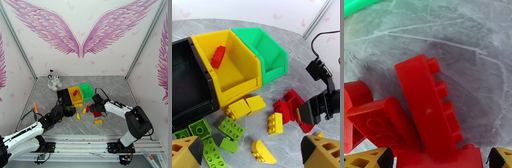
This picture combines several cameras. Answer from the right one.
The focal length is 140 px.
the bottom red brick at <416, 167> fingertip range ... 2.2 centimeters
